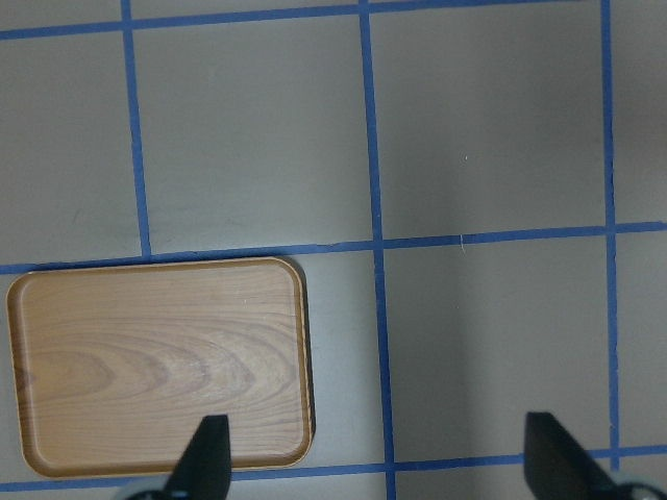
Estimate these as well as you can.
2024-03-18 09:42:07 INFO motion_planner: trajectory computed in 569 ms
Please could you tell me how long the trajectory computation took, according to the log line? 569 ms
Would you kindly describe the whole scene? The camera looks down on a grey surface marked with a grid of blue lines. An empty wooden tray with a raised rim lies at the lower left. Dark, blurry gripper fingers are visible along the bottom edge.
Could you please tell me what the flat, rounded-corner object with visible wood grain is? A wooden tray
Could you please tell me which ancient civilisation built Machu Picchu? The Inca
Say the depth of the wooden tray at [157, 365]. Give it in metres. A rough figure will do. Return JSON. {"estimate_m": 0.51}
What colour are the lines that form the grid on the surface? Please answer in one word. Blue
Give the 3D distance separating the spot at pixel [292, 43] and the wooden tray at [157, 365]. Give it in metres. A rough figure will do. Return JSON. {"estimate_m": 0.36}
